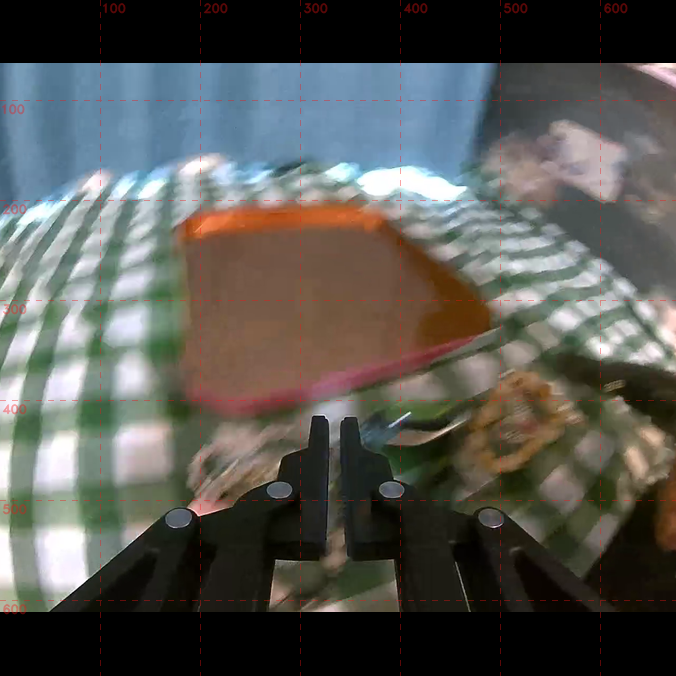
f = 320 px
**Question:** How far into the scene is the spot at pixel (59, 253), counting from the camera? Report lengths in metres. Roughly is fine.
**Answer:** 0.26 m

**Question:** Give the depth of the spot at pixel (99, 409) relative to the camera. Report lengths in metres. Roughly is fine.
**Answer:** 0.15 m

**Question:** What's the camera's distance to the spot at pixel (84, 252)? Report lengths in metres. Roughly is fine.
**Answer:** 0.26 m

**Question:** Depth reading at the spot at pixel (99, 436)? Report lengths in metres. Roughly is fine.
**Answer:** 0.14 m

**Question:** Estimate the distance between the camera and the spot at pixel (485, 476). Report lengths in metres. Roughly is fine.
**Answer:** 0.17 m

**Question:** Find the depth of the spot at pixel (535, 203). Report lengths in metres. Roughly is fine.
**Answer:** 0.52 m

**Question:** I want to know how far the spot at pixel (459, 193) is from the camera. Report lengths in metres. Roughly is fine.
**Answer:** 0.57 m

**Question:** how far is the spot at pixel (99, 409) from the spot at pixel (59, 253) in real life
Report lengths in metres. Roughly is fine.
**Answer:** 0.25 m

